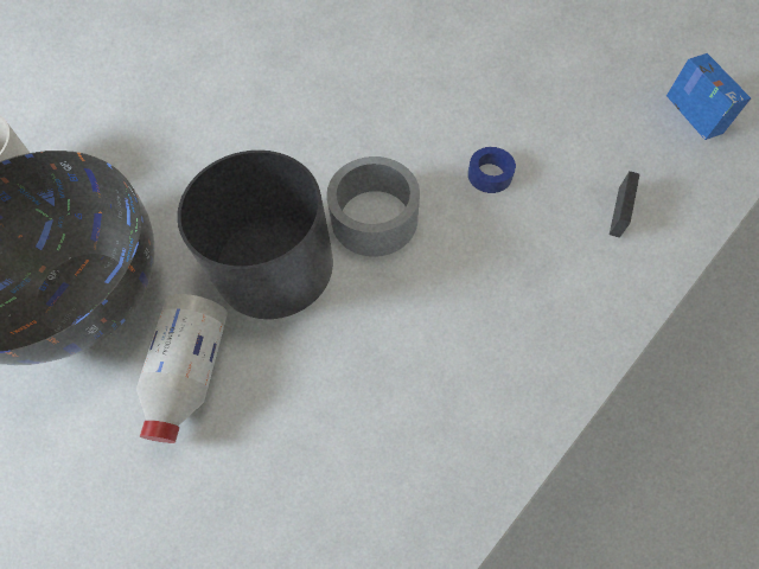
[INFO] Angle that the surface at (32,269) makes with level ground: 36 deg
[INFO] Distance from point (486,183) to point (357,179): 14 cm
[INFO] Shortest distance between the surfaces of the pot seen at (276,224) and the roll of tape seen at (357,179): 1 cm
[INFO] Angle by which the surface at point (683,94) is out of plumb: 0 deg
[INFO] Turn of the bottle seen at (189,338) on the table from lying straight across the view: 83 deg
